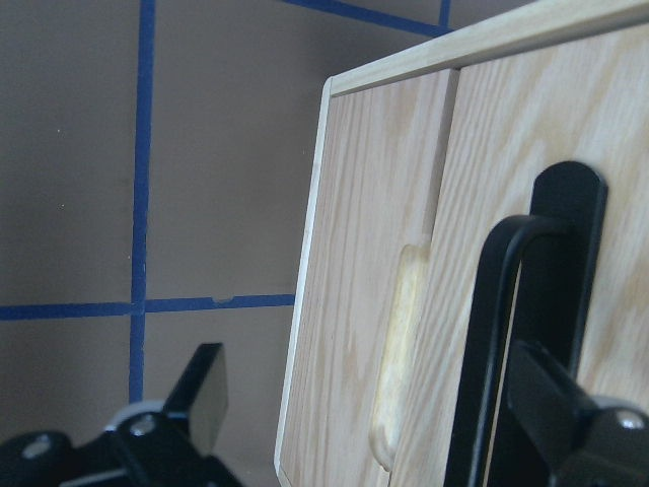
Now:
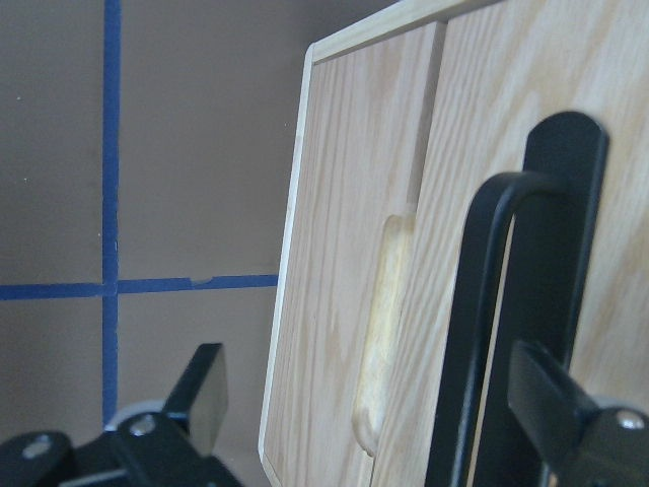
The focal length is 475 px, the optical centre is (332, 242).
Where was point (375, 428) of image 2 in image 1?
[391, 444]
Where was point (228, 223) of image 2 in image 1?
[249, 246]
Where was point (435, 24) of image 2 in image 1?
[449, 71]
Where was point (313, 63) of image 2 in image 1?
[331, 95]
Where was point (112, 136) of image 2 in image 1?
[142, 165]
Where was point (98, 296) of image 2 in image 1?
[127, 315]
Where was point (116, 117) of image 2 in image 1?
[146, 147]
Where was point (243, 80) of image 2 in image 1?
[265, 111]
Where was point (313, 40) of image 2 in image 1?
[331, 74]
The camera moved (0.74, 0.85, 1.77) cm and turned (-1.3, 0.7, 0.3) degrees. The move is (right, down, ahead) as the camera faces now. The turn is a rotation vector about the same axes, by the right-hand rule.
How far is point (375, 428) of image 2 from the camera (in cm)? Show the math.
In image 1: (391, 444)
Lens distortion: small
With the camera's turn undone = (391, 444) rotated by (1.3, -0.7, -0.3) degrees = (386, 431)
Disparity in x = 386 - 375 = 11 px
Pixels from centre = 386 - 332 = 54 px
Depth = (focal length · move right - pixels from centre · move ahead) / disparity = (475 · 0.74 - 54 · 1.77) / 11 = (351.5 - 95.58) / 11 = 255.92 / 11 = 23.3 cm
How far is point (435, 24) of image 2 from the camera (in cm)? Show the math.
In image 1: (449, 71)
Lens distortion: small
With the camera's turn undone = (449, 71) rotated by (1.3, -0.7, -0.3) degrees = (443, 59)
Disparity in y = 59 - 24 = 35 px
Pixels from centre = 59 - 242 = -183 px
Depth = (focal length · move down - pixels from centre · move ahead) / disparity = (475 · 0.85 - (-183) · 1.77) / 35 = (403.75 - (-323.91)) / 35 = 727.66 / 35 = 20.8 cm
